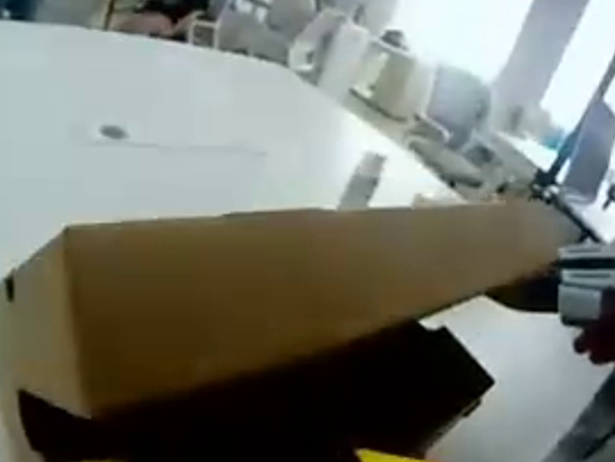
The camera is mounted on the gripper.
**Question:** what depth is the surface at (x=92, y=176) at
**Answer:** Approximately 49 cm

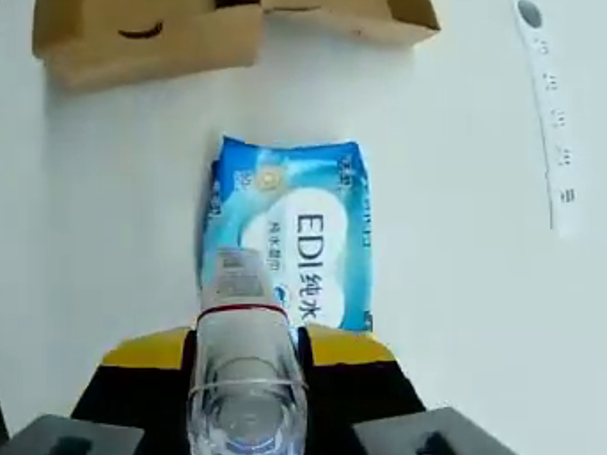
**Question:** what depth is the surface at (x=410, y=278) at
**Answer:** Approximately 31 cm

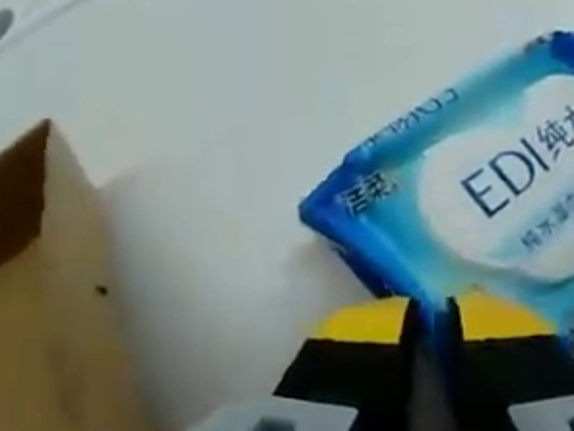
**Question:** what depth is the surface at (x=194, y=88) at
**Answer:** Approximately 21 cm

